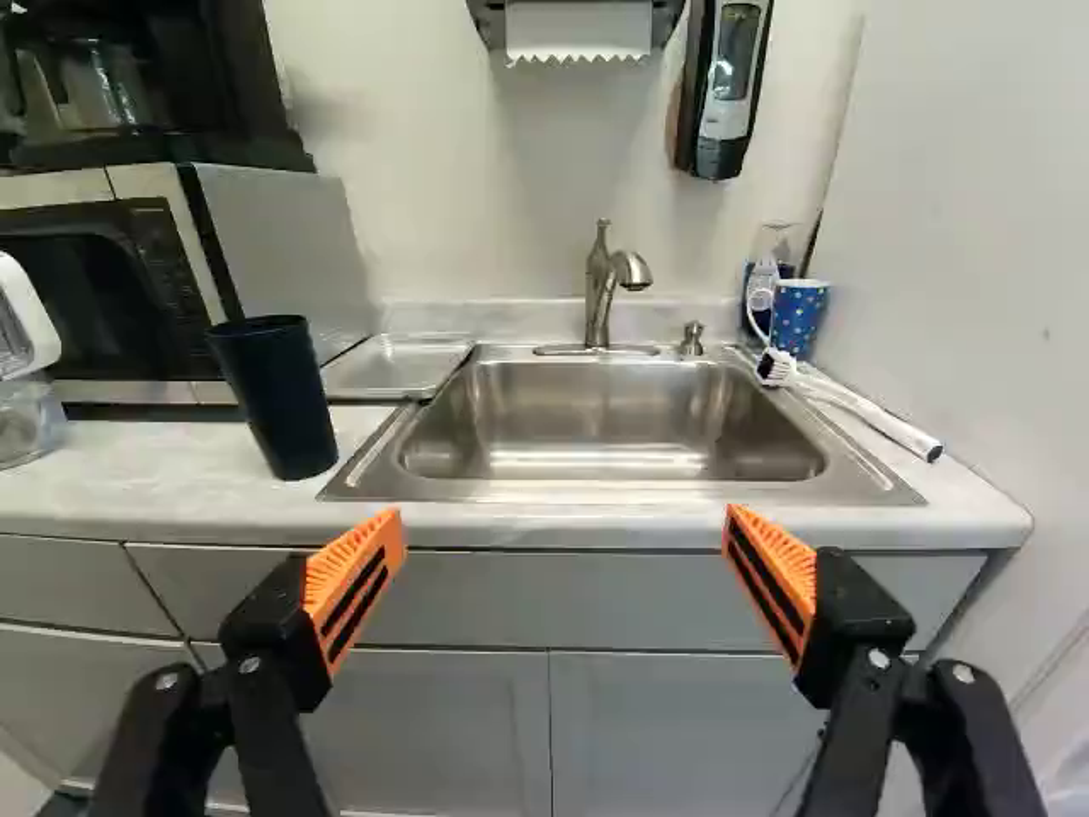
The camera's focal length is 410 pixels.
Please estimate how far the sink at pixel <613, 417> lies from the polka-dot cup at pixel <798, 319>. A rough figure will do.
0.38 m
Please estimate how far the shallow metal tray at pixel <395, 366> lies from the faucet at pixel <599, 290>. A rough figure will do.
0.42 m
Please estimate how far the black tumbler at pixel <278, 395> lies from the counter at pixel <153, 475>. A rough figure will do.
0.22 m
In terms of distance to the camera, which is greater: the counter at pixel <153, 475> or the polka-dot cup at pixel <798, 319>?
the polka-dot cup
